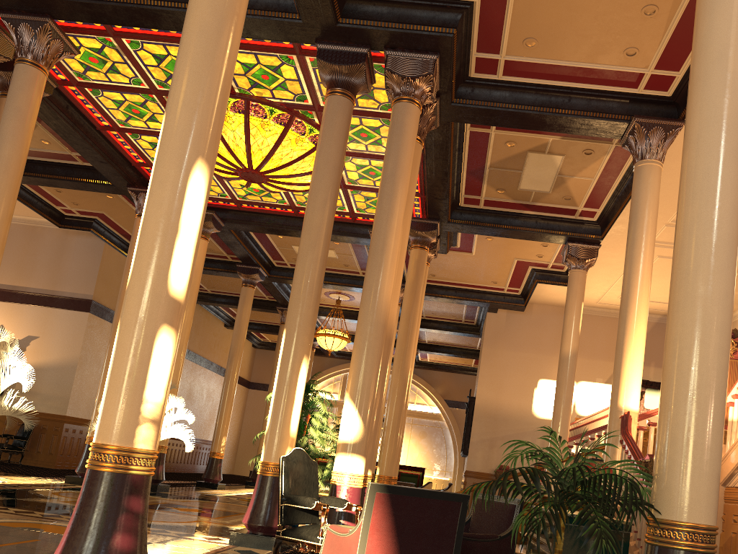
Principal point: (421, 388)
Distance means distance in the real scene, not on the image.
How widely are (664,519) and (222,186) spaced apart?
11.5 metres

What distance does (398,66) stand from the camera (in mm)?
7394

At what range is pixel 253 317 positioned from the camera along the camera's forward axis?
24.2 m

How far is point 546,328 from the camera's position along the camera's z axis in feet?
58.9

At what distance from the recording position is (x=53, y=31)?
7.78 m

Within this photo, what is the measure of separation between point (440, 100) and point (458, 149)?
65.9 inches

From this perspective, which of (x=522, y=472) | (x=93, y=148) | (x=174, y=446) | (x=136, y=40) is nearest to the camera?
(x=522, y=472)

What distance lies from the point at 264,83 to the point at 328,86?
1873 millimetres

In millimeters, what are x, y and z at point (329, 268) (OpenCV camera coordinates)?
(-2451, -3254, 17003)

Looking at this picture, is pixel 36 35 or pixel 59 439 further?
pixel 59 439

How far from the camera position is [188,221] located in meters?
3.76

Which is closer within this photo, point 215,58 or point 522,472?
point 522,472

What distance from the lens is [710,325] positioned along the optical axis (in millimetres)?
3482

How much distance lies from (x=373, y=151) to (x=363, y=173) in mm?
847

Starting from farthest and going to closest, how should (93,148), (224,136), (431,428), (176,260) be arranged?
1. (431,428)
2. (93,148)
3. (224,136)
4. (176,260)

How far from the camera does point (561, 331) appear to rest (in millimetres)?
17926

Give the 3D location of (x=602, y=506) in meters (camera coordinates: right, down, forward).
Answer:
(0.98, 0.62, 3.32)

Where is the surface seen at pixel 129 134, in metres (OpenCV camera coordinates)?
(-5.12, -4.44, 10.96)

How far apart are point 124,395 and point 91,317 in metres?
14.5

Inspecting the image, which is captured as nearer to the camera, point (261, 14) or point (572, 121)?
point (261, 14)

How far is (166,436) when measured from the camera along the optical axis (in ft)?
40.4

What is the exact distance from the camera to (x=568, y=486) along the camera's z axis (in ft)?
11.5

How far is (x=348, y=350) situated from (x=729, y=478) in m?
22.5
